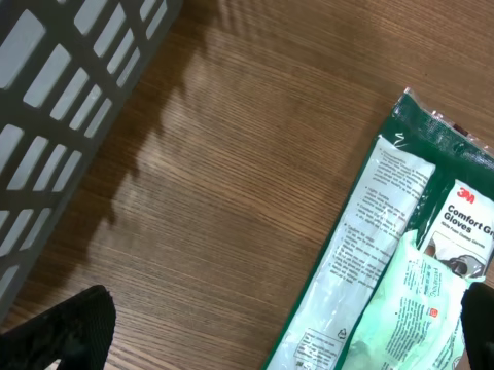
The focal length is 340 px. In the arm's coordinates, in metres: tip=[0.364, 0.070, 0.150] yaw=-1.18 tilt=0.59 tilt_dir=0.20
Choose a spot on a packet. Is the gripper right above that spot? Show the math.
Packet: pixel (430, 174)
Going straight down, the gripper lands at: (259, 256)
Error right in the picture ≈ 0.136 m
Error up in the picture ≈ 0.066 m
Picture right, in the arm's axes = (cos(yaw), sin(yaw)) = (cos(-1.18), sin(-1.18)) = (0.381, -0.925)
Picture up, in the arm's axes = (-sin(yaw), cos(yaw)) = (0.925, 0.381)
Move = error right × picture right + error up × picture up = 0.136 × (0.381, -0.925) + 0.066 × (0.925, 0.381) = (0.113, -0.101) m
Goal = tip + move = (0.364, 0.070) + (0.113, -0.101) = (0.477, -0.031) m
Distance to move = √(0.113² + (-0.101)²) = 0.152 m
Lined up (within 0.02 m)? 0.152 ≥ 0.02, so no
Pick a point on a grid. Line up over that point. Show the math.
Grid: pixel (56, 54)
Going straight down, the gripper lands at: (259, 256)
Error right in the picture ≈ -0.090 m
Error up in the picture ≈ 0.090 m
Picture right, in the arm's axes = (cos(yaw), sin(yaw)) = (cos(-1.18), sin(-1.18)) = (0.381, -0.925)
Picture up, in the arm's axes = (-sin(yaw), cos(yaw)) = (0.925, 0.381)
Move = error right × picture right + error up × picture up = -0.090 × (0.381, -0.925) + 0.090 × (0.925, 0.381) = (0.049, 0.118) m
Goal = tip + move = (0.364, 0.070) + (0.049, 0.118) = (0.413, 0.188) m
Distance to move = √(0.049² + 0.118²) = 0.128 m
Lined up to begin with (within 0.02 m)? 0.128 ≥ 0.02, so no
